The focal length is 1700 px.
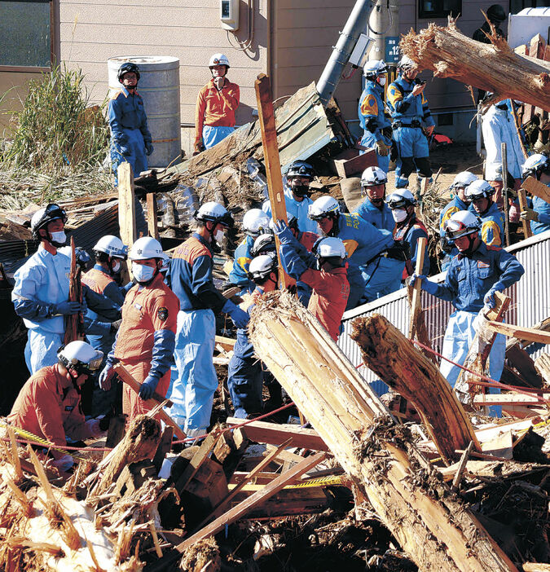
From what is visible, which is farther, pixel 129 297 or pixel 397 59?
pixel 397 59

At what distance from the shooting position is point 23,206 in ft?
70.0

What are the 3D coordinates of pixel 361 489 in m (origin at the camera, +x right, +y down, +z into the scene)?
(0.43, 1.02, 8.57)

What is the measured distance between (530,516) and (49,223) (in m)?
6.72

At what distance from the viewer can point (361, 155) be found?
2208 cm

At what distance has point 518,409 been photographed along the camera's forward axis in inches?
480

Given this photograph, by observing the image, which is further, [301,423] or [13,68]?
[13,68]

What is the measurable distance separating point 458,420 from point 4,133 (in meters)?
18.3

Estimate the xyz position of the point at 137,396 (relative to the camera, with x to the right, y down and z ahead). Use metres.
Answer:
(-1.06, 0.85, 13.16)

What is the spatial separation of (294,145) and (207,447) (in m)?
13.9

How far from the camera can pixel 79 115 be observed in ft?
80.4

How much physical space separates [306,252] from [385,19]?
12.5 metres

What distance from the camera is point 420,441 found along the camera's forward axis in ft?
32.8

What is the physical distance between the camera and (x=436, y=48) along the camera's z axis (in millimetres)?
10805

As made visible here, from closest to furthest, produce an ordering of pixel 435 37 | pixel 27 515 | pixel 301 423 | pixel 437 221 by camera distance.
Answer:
pixel 27 515, pixel 435 37, pixel 301 423, pixel 437 221

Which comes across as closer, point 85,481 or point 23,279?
point 85,481

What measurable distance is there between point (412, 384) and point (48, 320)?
6.27m

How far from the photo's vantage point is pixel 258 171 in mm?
21844

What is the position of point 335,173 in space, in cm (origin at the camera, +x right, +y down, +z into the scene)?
(80, -150, 2266)

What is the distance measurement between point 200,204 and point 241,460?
11512mm

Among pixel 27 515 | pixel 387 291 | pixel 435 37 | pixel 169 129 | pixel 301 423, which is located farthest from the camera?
pixel 169 129

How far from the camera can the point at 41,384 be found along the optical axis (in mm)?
11320

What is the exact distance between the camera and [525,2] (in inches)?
1283
